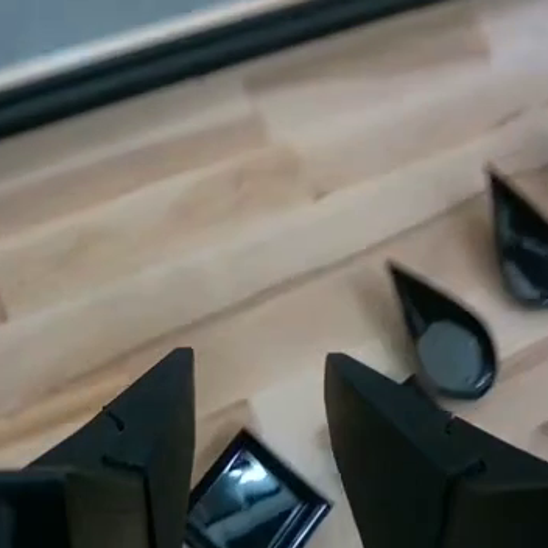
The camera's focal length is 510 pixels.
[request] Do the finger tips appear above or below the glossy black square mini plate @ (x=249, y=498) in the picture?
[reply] above
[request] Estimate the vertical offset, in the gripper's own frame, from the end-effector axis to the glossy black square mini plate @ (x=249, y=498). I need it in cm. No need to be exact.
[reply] down 13
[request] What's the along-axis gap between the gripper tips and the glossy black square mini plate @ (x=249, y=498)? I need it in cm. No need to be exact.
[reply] 11
